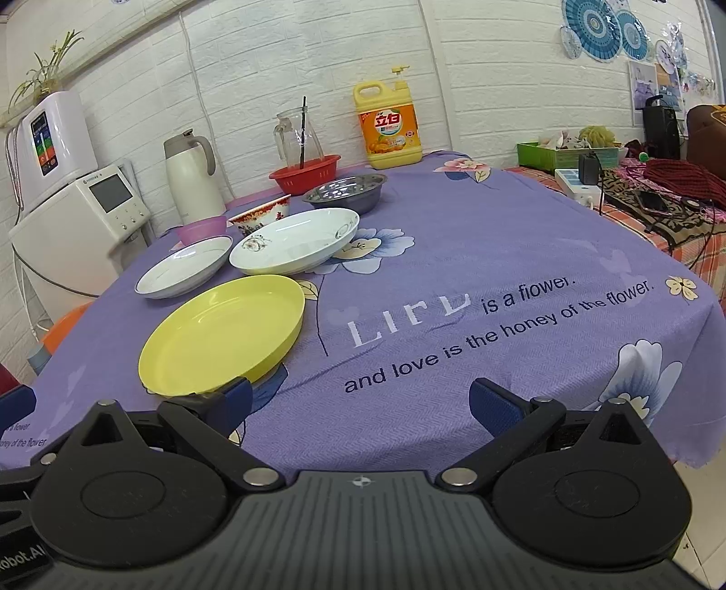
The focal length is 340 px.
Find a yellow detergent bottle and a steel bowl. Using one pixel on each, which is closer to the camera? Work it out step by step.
Yellow detergent bottle: pixel (386, 113), depth ≈ 76.2 cm
Steel bowl: pixel (354, 199), depth ≈ 50.1 cm
Comparison: 50.1 < 76.2
Closer to the camera: steel bowl
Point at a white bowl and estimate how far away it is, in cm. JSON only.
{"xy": [172, 269], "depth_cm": 51.1}
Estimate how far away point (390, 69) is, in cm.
79.9
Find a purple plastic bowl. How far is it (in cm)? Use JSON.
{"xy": [213, 226], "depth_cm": 55.7}
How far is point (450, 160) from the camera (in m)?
0.776
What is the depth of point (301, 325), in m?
0.285
